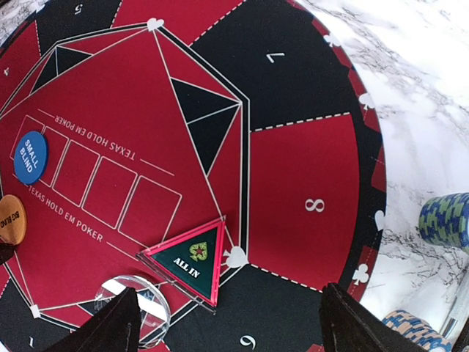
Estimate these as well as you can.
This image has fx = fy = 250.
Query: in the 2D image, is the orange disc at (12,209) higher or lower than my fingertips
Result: Higher.
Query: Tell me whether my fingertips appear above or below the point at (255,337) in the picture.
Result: Above.
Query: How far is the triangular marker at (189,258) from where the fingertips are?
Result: 75 mm.
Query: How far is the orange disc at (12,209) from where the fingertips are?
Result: 223 mm.
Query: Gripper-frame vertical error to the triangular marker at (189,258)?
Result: 35 mm down.
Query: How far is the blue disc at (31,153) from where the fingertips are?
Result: 212 mm.
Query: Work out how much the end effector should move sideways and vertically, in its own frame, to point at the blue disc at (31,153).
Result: 179 mm left; 25 mm up.
